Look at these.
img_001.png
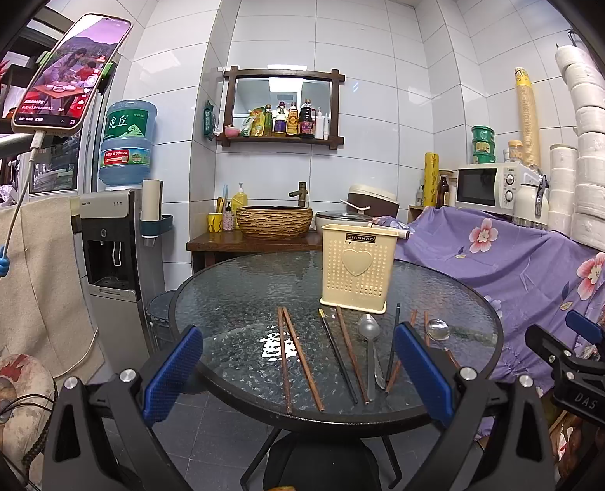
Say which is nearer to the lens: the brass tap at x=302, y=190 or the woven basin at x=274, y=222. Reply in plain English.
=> In the depth comparison of the brass tap at x=302, y=190 and the woven basin at x=274, y=222, the closer one is the woven basin.
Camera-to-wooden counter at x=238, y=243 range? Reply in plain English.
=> The camera sees the wooden counter at x=238, y=243 at a depth of 1.03 metres.
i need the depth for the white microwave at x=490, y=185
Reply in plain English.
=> The estimated depth of the white microwave at x=490, y=185 from the camera is 0.86 metres.
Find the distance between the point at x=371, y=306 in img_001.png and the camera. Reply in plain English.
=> The point at x=371, y=306 in img_001.png appears at a camera distance of 0.44 metres.
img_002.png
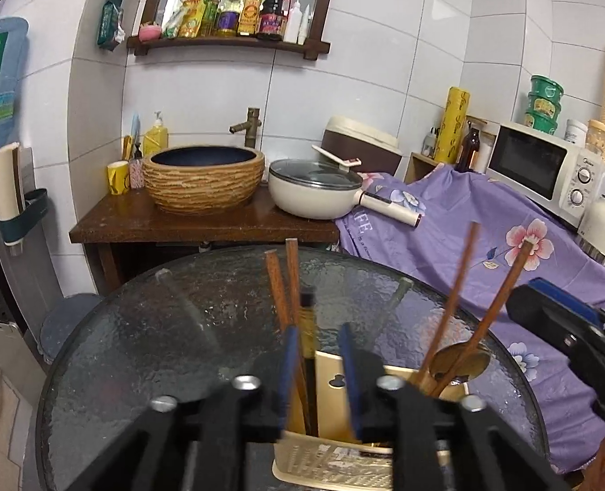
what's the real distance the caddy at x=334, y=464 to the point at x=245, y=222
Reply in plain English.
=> distance from the caddy at x=334, y=464 to the point at x=245, y=222 is roughly 0.65 metres
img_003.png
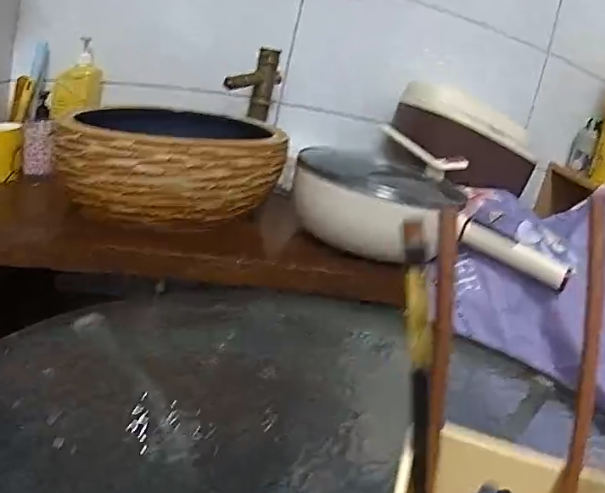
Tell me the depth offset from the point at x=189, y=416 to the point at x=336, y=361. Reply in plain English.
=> The extra depth of the point at x=336, y=361 over the point at x=189, y=416 is 0.13 metres.
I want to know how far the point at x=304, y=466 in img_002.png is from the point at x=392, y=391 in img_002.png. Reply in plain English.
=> Straight-line distance, the point at x=304, y=466 in img_002.png to the point at x=392, y=391 in img_002.png: 0.17 metres.
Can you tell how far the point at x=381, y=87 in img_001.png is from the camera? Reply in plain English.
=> Seen from the camera, the point at x=381, y=87 in img_001.png lies at a depth of 1.35 metres.
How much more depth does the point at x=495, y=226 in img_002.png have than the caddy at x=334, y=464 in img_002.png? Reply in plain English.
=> The distance from the camera to the point at x=495, y=226 in img_002.png minus the distance to the caddy at x=334, y=464 in img_002.png comes out to 0.58 metres.
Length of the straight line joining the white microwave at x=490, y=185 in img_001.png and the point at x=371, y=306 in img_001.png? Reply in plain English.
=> The Euclidean distance from the white microwave at x=490, y=185 in img_001.png to the point at x=371, y=306 in img_001.png measures 0.97 metres.
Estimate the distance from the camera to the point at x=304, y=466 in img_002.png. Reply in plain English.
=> Along the camera's viewing axis, the point at x=304, y=466 in img_002.png is 0.17 metres out.
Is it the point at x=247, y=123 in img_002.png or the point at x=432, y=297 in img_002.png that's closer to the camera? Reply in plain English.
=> Looking at the point at x=247, y=123 in img_002.png and the point at x=432, y=297 in img_002.png, the camera sits closer to the point at x=432, y=297 in img_002.png.
